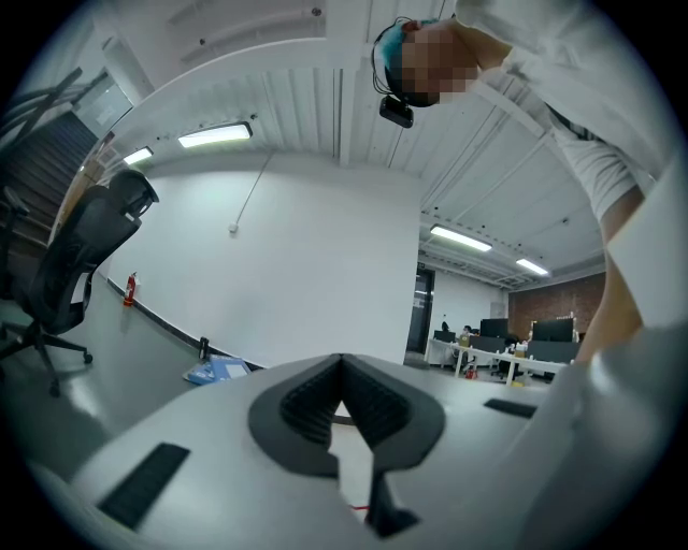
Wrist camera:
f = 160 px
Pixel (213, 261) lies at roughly 138 centimeters from the camera.
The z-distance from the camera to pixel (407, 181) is 172 centimeters.
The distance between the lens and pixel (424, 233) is 281 centimeters.
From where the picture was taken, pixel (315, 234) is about 149 centimeters away.
